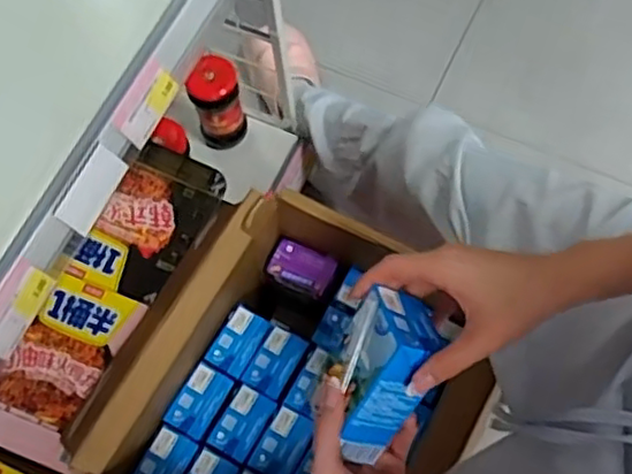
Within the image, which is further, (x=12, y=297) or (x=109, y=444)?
(x=109, y=444)

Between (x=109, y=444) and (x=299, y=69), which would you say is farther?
(x=299, y=69)

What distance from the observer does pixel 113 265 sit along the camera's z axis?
2.423ft

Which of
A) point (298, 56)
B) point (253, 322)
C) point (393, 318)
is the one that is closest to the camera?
point (393, 318)

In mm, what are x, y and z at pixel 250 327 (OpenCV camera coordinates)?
(-64, 88, 679)

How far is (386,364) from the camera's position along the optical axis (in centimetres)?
43.7

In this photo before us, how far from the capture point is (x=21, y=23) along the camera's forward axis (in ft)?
2.55

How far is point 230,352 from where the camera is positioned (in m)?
0.67

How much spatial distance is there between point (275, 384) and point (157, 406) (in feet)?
0.37

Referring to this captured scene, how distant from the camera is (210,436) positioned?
2.097 feet

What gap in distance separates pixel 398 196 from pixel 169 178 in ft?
0.85

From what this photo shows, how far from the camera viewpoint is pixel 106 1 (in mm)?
743

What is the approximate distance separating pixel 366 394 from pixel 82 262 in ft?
1.35

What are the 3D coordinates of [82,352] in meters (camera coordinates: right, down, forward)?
(-0.232, 0.115, 0.702)

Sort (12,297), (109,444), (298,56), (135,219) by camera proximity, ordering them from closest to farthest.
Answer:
(12,297) < (109,444) < (135,219) < (298,56)

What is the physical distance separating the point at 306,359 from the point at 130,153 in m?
0.25

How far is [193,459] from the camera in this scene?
631 mm

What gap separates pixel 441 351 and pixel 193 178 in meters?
0.43

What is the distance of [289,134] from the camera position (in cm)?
99.5

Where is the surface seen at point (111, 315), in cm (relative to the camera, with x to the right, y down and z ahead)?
(-20.7, 8.0, 71.1)

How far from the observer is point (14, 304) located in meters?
0.53

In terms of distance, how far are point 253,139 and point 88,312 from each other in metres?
0.39

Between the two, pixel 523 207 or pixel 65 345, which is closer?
pixel 523 207
